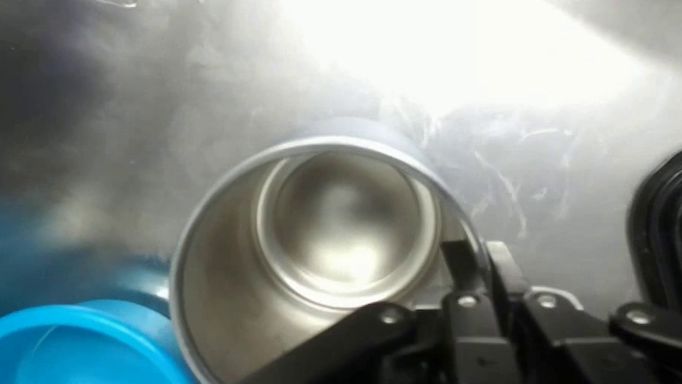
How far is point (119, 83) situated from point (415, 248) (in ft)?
0.478

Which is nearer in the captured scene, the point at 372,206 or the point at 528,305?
the point at 528,305

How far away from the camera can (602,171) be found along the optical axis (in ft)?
0.755

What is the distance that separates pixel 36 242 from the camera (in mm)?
259

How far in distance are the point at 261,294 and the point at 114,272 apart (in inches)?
3.47

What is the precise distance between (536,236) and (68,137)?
0.211 m

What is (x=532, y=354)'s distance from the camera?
12.1 centimetres

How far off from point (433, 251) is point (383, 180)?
35 millimetres

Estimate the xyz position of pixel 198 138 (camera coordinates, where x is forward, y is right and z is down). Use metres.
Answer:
(0.247, -0.062, -0.023)

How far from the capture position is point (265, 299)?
0.211 meters

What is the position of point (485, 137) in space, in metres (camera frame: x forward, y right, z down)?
(0.234, 0.062, -0.024)

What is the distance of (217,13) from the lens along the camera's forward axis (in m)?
0.239

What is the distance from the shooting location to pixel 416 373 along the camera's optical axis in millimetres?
121

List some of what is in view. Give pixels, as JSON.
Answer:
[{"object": "cup", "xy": [224, 293]}]

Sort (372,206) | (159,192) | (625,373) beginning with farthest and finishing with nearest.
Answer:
(159,192)
(372,206)
(625,373)

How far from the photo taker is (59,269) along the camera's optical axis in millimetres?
260

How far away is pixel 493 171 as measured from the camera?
23.6 centimetres

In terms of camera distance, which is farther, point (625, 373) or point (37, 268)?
point (37, 268)
